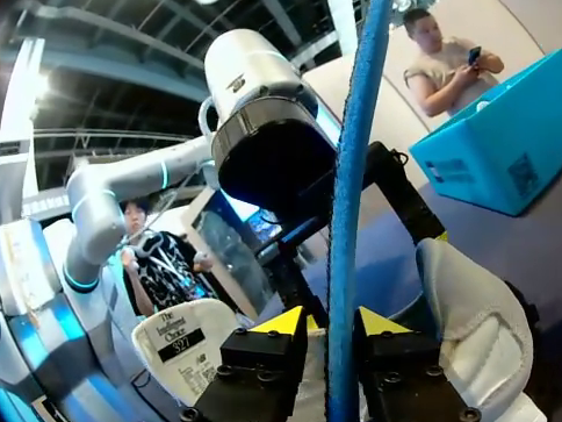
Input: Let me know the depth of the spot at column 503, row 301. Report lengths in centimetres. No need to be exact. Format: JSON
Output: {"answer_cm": 6}
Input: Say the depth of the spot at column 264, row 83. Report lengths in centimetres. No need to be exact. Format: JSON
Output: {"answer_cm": 19}
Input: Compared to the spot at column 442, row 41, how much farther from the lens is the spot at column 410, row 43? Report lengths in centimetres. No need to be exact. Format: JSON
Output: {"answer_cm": 75}
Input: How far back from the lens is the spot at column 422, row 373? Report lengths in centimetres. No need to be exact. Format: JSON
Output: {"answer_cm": 6}
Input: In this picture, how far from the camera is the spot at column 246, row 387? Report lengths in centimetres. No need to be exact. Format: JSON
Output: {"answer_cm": 6}
